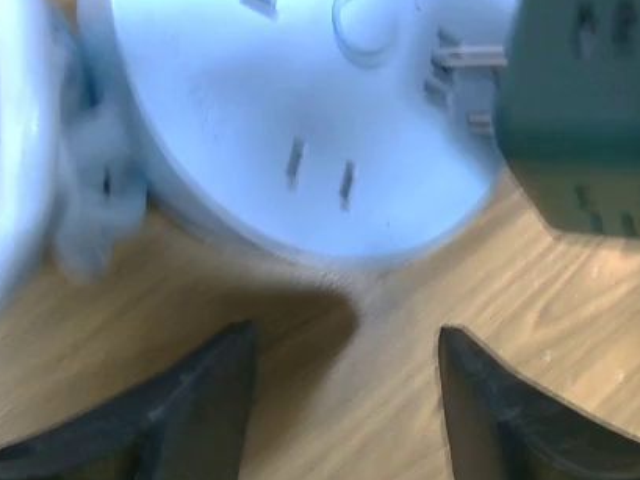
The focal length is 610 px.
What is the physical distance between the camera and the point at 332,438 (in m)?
0.17

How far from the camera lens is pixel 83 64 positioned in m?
0.12

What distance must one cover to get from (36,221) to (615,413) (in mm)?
203

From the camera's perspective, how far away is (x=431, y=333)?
0.18 metres

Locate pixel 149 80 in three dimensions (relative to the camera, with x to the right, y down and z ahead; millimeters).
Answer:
(-29, -27, 107)

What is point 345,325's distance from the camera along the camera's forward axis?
0.17 metres

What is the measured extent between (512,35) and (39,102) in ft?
0.25

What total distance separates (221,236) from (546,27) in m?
0.08

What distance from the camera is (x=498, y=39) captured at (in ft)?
0.45

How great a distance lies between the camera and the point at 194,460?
0.10 metres

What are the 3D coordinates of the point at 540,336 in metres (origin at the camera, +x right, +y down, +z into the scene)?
(0.073, 0.032, 0.197)

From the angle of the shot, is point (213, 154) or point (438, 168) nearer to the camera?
point (213, 154)

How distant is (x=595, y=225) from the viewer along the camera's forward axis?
0.12 m

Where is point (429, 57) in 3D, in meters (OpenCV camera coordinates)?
(0.023, -0.039, 0.130)

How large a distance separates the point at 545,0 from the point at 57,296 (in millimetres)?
116

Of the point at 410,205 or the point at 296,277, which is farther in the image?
the point at 296,277

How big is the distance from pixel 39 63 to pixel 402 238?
0.07 meters

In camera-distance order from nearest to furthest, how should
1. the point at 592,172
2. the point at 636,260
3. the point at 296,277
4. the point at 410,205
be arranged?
the point at 592,172
the point at 410,205
the point at 296,277
the point at 636,260

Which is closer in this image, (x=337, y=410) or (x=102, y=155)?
(x=102, y=155)

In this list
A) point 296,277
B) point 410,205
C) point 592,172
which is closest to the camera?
point 592,172

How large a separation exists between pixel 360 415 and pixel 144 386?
0.08 meters

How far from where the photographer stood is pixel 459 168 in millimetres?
138

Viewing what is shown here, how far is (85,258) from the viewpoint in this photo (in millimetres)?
121
